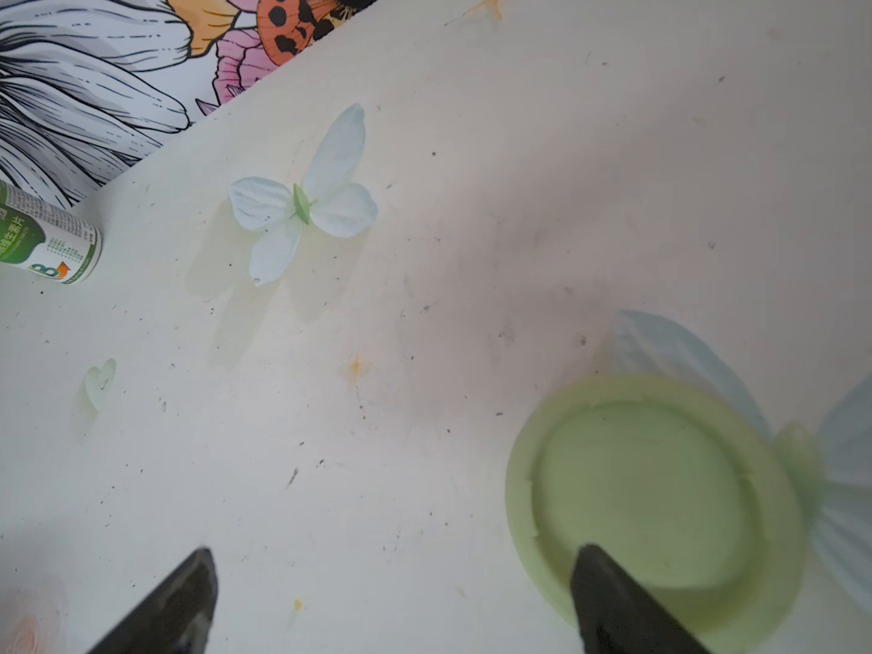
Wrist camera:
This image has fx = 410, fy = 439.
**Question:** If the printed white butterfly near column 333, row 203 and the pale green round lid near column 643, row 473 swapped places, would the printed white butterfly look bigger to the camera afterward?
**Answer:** yes

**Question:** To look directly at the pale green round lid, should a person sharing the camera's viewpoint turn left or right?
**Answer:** right

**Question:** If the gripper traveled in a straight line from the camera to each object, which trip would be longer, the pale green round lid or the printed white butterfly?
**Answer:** the printed white butterfly

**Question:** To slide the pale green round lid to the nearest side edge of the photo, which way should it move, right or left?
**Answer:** right

